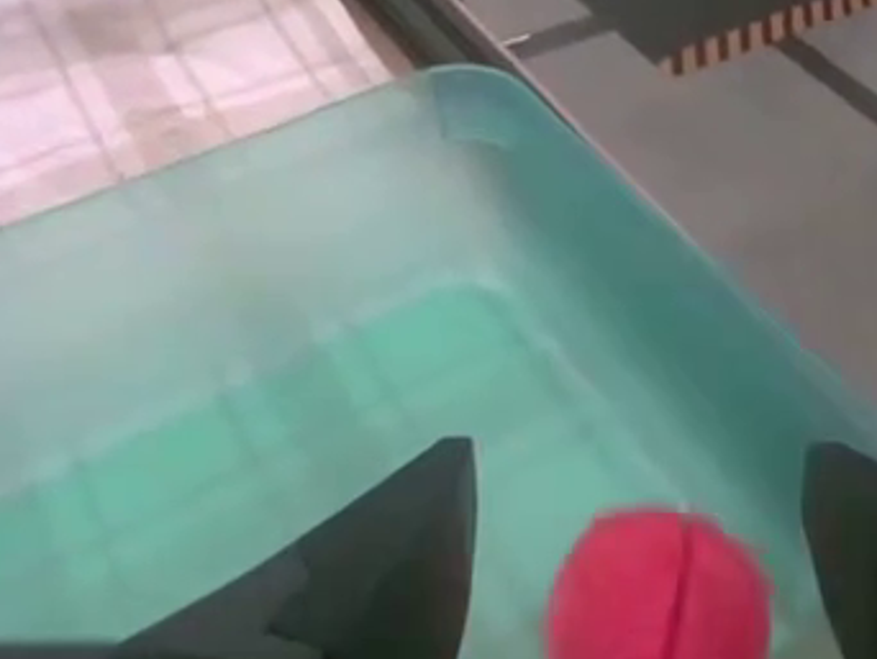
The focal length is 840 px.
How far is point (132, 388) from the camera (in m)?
0.215
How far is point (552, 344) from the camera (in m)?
0.240
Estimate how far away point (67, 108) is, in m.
0.288
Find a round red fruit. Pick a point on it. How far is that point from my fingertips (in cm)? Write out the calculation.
Where the fingertips would meet: pixel (631, 496), depth: about 10.9 cm
Round red fruit: pixel (662, 629), depth: about 15.3 cm
Ahead = object depth - fingertip depth = 15.3 - 10.9 = 4.4 cm
Right of the fingertips: about 1.0 cm
Down from the fingertips: about 3.2 cm
Straight-line distance = sqrt(ahead^2 + right^2 + down^2) = sqrt(4.4^2 + 1.0^2 + 3.2^2) = 5.5 cm
